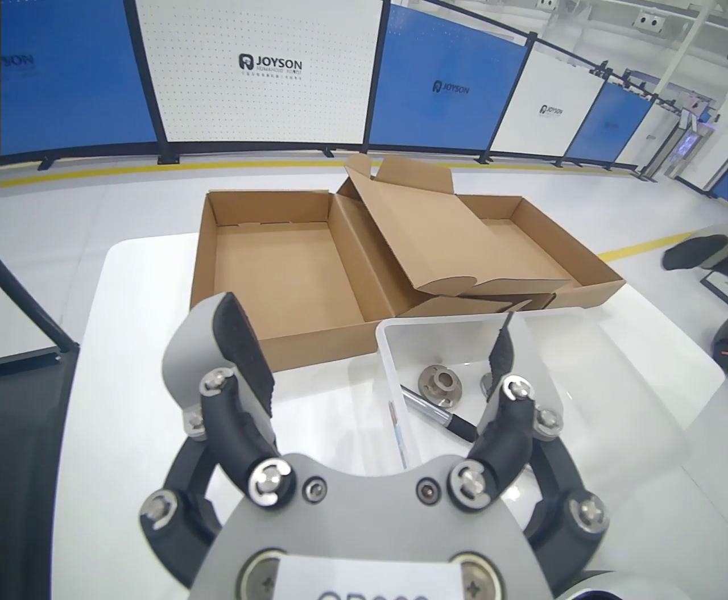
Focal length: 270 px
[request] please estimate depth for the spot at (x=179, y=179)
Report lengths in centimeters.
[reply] 170.8 cm
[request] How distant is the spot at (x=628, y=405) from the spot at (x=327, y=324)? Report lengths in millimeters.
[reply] 390 mm
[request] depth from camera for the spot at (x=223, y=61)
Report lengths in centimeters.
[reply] 140.8 cm
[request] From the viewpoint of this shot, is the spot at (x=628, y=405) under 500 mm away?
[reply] yes
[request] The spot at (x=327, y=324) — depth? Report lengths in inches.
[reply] 15.7 in
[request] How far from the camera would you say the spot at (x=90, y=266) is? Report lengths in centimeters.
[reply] 117.6 cm
